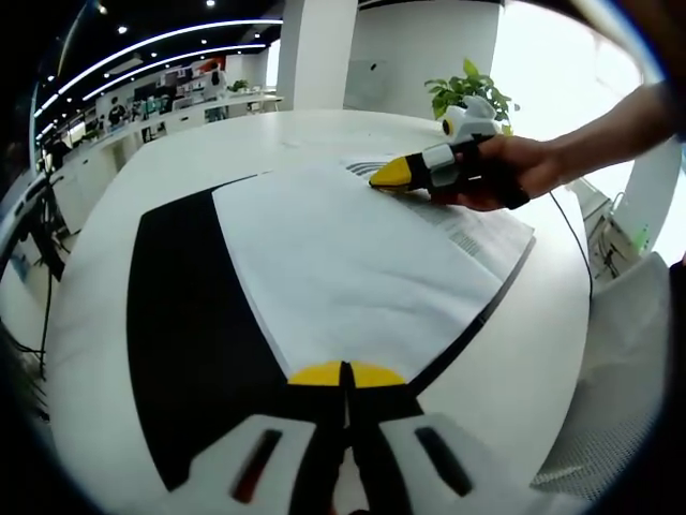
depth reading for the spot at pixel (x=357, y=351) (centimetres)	12.8
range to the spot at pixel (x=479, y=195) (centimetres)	22.3
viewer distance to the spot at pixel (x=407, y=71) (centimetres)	206.5
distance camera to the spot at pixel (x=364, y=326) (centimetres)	14.0
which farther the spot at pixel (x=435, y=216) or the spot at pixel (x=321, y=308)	spot at pixel (x=435, y=216)
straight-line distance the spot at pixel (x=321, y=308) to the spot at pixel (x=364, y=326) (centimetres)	3.2
